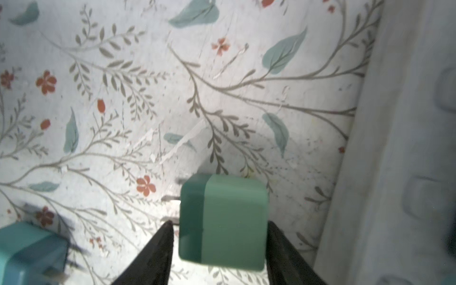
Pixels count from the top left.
If the arms must not cross, with one working from the image's left and the other from its right, which object goes to the right arm, the white power strip seen at (406, 148) or the green plug seen at (234, 217)?

the white power strip

Using clock directions with 12 straight ahead, is the white power strip seen at (406, 148) nearer 9 o'clock or 3 o'clock for someone in front of the camera facing it?

9 o'clock

